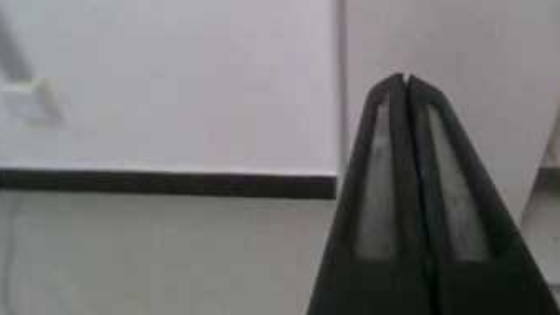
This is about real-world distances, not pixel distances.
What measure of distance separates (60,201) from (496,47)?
99.6 cm

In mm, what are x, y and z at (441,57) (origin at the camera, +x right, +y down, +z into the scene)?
(162, -101, 522)

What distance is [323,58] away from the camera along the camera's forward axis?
2.853 ft

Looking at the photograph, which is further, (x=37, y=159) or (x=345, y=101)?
(x=37, y=159)

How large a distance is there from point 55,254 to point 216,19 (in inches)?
23.31

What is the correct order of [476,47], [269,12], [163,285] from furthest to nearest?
1. [163,285]
2. [269,12]
3. [476,47]

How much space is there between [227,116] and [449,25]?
22.92 inches

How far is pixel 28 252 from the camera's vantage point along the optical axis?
114.7 cm

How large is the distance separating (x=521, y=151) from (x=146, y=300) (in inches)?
28.79

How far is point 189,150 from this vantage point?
1093mm

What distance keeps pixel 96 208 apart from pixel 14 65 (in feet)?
1.149

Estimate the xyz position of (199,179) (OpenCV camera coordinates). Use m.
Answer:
(-0.159, 0.044, 1.142)

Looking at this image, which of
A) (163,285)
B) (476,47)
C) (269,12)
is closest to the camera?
(476,47)

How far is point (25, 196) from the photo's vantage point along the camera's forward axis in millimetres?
1240

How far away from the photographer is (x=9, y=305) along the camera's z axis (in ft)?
3.537

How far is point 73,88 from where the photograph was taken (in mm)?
1009

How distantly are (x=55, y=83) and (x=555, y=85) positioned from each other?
82.9 centimetres

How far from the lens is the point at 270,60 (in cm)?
90.2

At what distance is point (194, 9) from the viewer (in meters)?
0.846

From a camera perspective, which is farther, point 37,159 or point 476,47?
point 37,159

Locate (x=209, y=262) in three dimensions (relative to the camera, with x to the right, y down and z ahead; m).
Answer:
(-0.130, 0.200, 1.083)

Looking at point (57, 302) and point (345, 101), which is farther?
point (57, 302)

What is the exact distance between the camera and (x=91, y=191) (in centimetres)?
121.2
